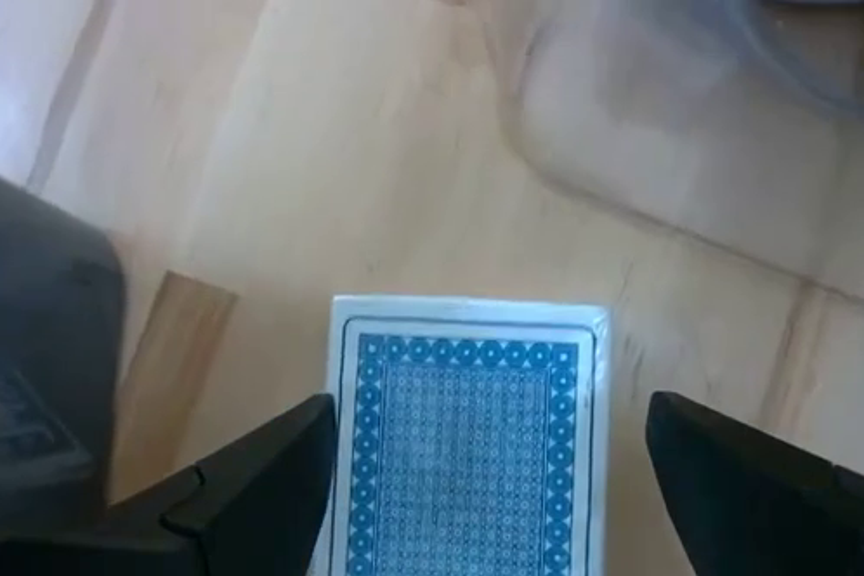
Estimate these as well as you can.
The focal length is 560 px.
1. End effector frame, image vertical: up or down toward the blue-backed card at (467, 460)?
down
2. Exercise: find the lateral displacement from the fingertips to the blue-backed card at (467, 460).
left: 0.5 cm
3. How far must you still advance to be level with the blue-backed card at (467, 460)?
0.7 cm
